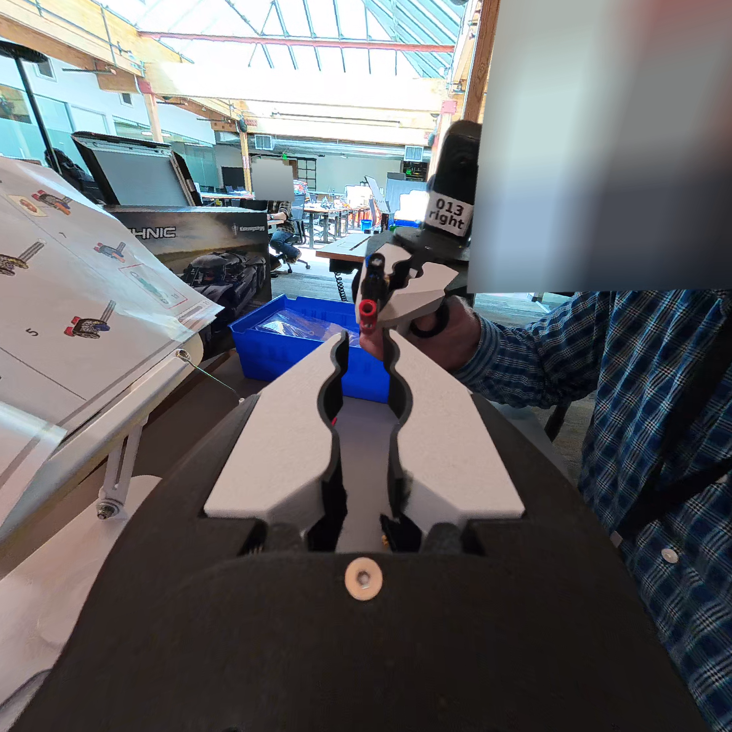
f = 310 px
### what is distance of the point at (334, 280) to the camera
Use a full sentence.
The depth of the point at (334, 280) is 399.3 centimeters.

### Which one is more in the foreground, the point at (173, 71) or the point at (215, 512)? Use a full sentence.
In the depth comparison of the point at (173, 71) and the point at (215, 512), the closer one is the point at (215, 512).

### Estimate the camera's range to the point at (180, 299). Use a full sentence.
The range from the camera to the point at (180, 299) is 31.4 centimeters.

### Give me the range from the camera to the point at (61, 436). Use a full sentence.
The depth of the point at (61, 436) is 12.4 centimeters.

